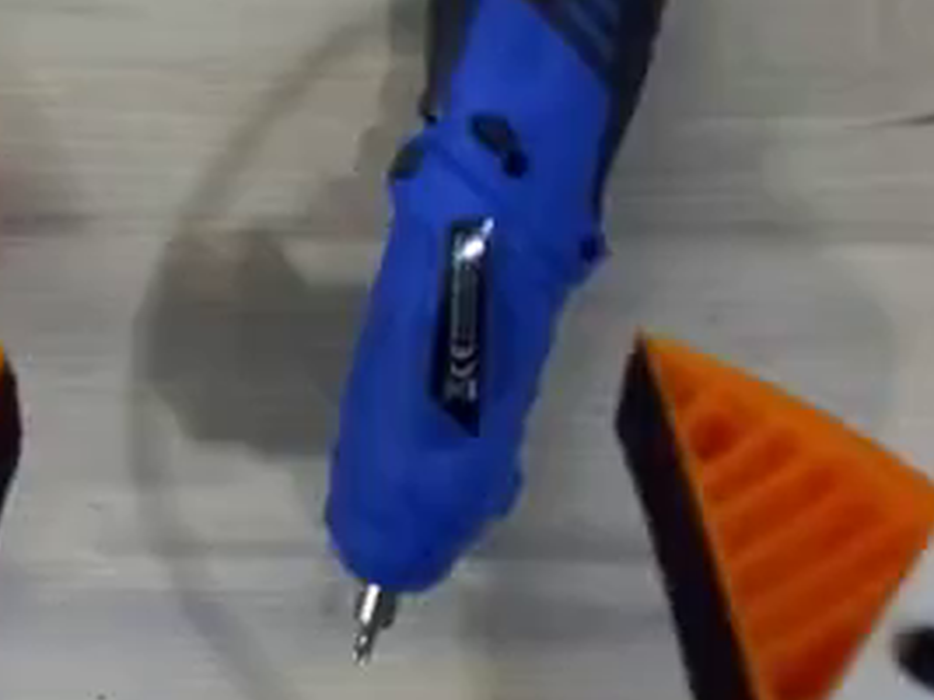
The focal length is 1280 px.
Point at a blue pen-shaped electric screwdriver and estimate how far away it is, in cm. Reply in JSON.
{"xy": [543, 19], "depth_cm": 29.6}
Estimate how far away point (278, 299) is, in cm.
34.8
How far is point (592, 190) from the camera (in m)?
0.308
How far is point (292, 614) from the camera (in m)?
0.362
